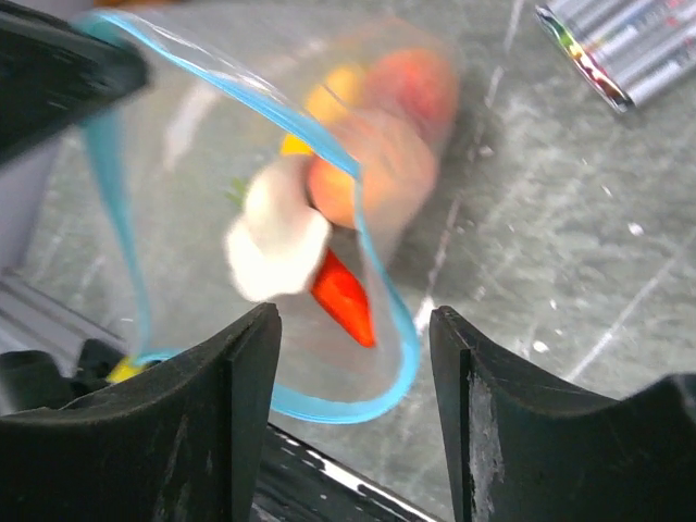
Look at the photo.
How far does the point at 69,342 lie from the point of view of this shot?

approximately 0.527 m

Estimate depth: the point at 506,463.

approximately 0.067 m

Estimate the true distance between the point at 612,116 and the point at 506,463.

approximately 0.302 m

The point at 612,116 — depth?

approximately 0.298 m

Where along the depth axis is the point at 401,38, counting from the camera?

approximately 0.379 m

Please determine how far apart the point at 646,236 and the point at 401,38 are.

approximately 0.239 m

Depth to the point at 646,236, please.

approximately 0.281 m

